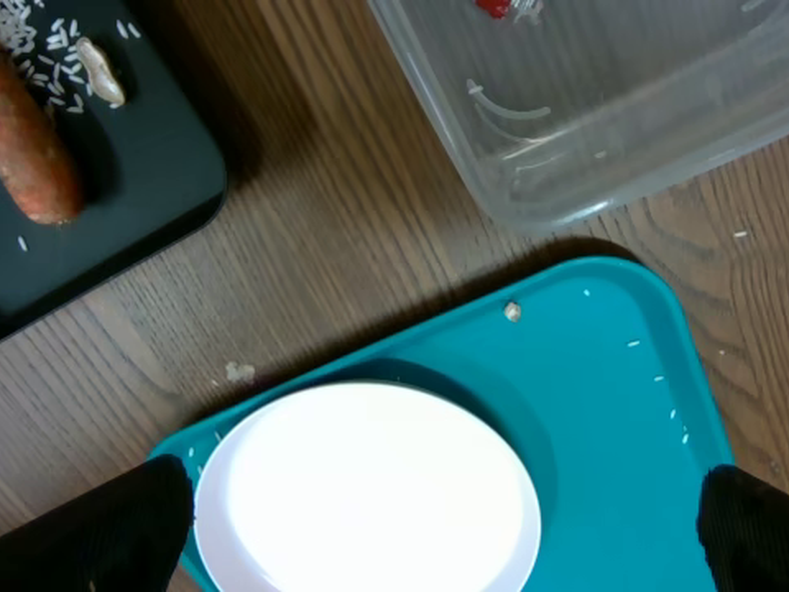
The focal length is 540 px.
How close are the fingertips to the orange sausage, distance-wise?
~23.1 cm

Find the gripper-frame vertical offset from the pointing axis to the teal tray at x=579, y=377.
down 9.0 cm

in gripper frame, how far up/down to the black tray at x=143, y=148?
up 2.7 cm

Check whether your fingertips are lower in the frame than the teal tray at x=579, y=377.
yes

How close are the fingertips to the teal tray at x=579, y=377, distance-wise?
~20.1 cm

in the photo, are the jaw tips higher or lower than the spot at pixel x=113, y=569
higher

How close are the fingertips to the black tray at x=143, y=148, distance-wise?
~22.3 cm

